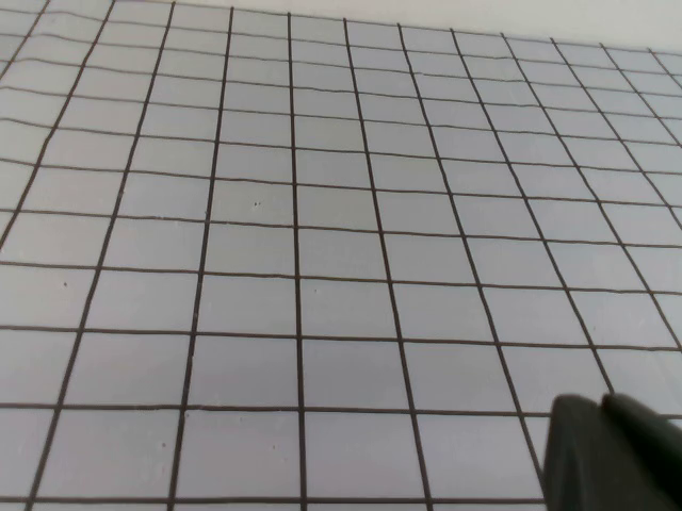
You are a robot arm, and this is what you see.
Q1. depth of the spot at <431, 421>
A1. 0.361 meters

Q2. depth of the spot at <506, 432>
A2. 0.364 meters

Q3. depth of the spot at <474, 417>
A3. 0.368 meters

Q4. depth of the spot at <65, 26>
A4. 0.626 meters

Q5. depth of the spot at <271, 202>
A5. 0.482 meters

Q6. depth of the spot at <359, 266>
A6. 0.446 meters

